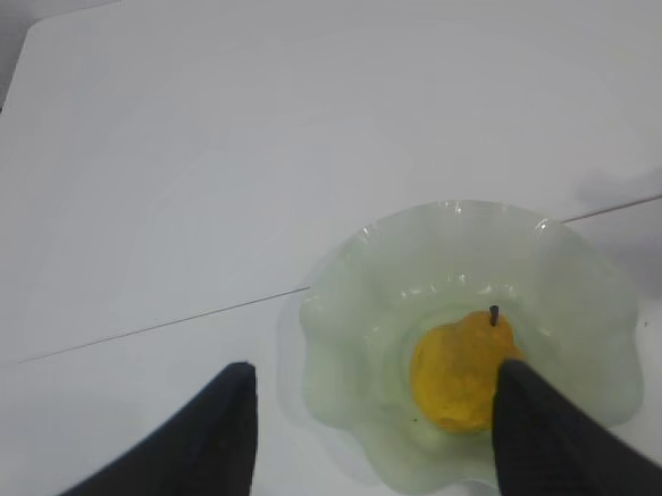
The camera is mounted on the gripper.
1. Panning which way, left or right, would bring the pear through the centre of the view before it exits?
Right
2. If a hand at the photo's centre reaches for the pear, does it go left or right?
Right
